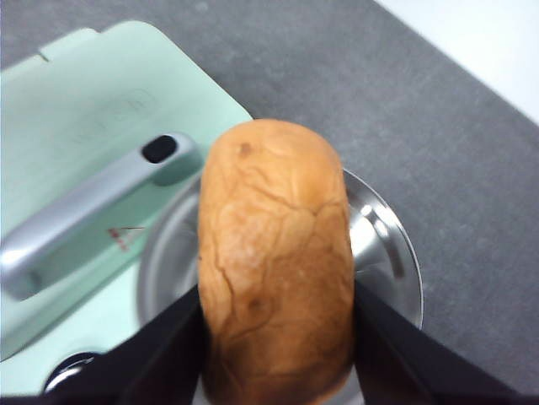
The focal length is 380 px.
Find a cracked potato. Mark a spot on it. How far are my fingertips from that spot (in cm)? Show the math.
Where the fingertips would meet: pixel (279, 292), depth ≈ 12.3 cm
Cracked potato: pixel (275, 257), depth ≈ 10.1 cm
Forward = object depth − fingertip depth = 10.1 − 12.3 = -2.2 cm
Right of the fingertips ≈ -0.1 cm
Down from the fingertips ≈ -1.5 cm
Total distance = √(forward² + right² + down²) = √((-2.2)² + (-0.1)² + (-1.5)²) = 2.7 cm
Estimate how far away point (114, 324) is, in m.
0.261
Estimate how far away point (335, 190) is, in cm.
11.6
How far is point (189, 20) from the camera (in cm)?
44.9
